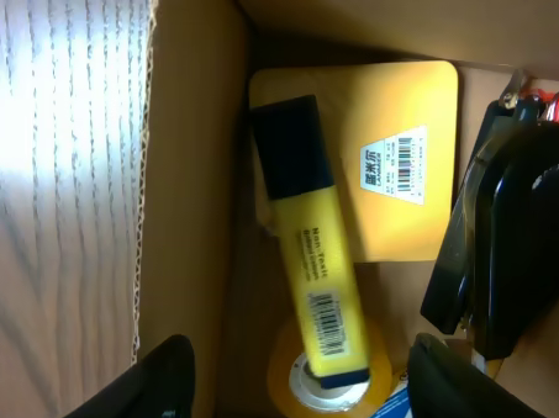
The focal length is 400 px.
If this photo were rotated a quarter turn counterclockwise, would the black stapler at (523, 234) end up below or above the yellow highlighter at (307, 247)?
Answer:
above
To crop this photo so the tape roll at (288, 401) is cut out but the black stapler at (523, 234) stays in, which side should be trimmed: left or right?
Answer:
left
